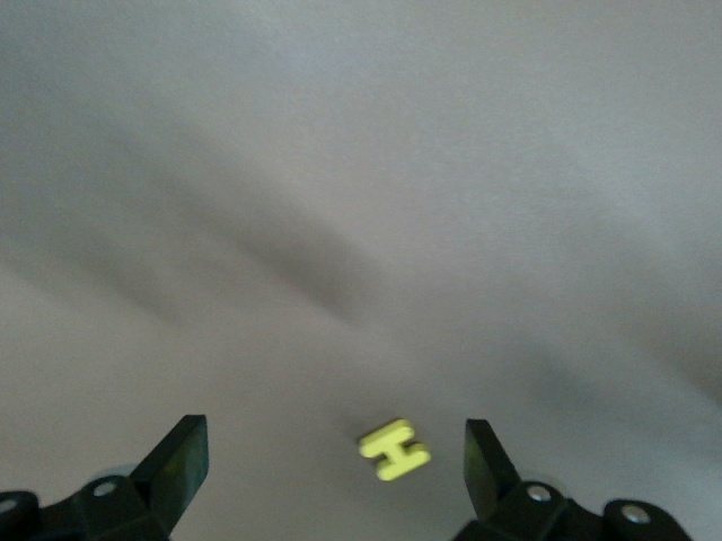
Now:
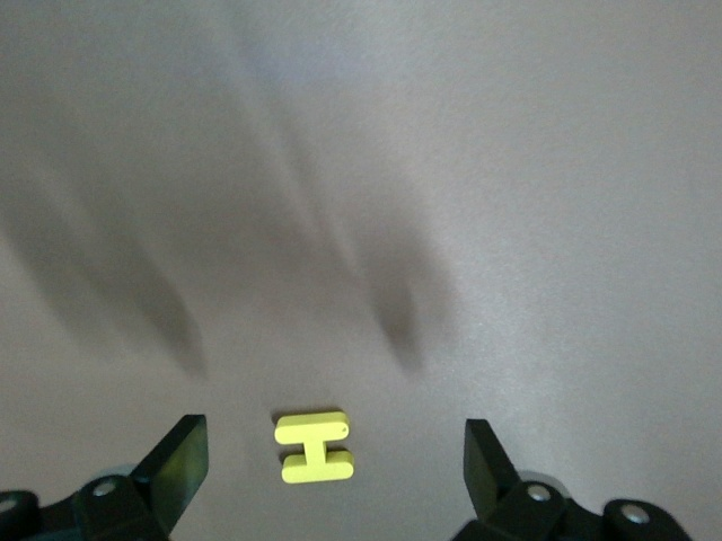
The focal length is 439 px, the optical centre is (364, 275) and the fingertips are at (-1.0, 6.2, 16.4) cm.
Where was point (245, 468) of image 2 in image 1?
[346, 476]
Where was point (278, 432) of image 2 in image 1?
[361, 449]
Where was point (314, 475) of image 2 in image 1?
[402, 468]
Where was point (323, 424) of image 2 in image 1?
[391, 433]
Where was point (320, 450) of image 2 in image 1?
[398, 450]
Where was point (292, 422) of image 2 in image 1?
[368, 440]
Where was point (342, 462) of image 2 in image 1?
[418, 452]
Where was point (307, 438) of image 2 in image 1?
[384, 447]
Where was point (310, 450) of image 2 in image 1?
[390, 453]
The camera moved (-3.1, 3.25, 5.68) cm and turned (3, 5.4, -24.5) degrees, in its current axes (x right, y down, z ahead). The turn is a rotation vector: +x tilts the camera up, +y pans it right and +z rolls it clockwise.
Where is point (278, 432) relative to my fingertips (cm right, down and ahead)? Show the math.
Match in image 1: (361, 449)
Lens distortion: small
With the camera's turn undone = (361, 449) rotated by (-3, -5.4, 24.5) degrees = (241, 451)
Disparity in x = 241 − 278 = -37 px
Pixels from centre = 241 − 364 = -123 px
Depth = (focal length × move right − pixels from centre × move ahead) / disparity = (439 × (-3.1) − (-123) × 5.68) / (-37) = (-1360.9 − (-698.64)) / (-37) = -662.26 / (-37) = 17.9 cm
Right of the camera = (x − centre x) × depth / focal length = (278 − 364) × 17.9 / 439 = -3.5 cm
Down from the camera = (y − centre y) × depth / focal length = (432 − 275) × 17.9 / 439 = 6.4 cm
Offset = (right, down, depth) − fingertips = (-3.5, 6.4, 17.9) − (-1.0, 6.2, 16.4) = (-2.5, 0.2, 1.5) cm
Between the fingers? maybe
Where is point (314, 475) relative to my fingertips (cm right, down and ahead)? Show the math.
Match in image 1: (402, 468)
Lens distortion: small
With the camera's turn undone = (402, 468) rotated by (-3, -5.4, 24.5) degrees = (271, 486)
Disparity in x = 271 − 314 = -43 px
Pixels from centre = 271 − 364 = -93 px
Depth = (focal length × move right − pixels from centre × move ahead) / disparity = (439 × (-3.1) − (-93) × 5.68) / (-43) = (-1360.9 − (-528.24)) / (-43) = -832.66 / (-43) = 19.4 cm
Right of the camera = (x − centre x) × depth / focal length = (314 − 364) × 19.4 / 439 = -2.2 cm
Down from the camera = (y − centre y) × depth / focal length = (475 − 275) × 19.4 / 439 = 8.8 cm
Offset = (right, down, depth) − fingertips = (-2.2, 8.8, 19.4) − (-1.0, 6.2, 16.4) = (-1.2, 2.6, 3.0) cm
Between the fingers? no
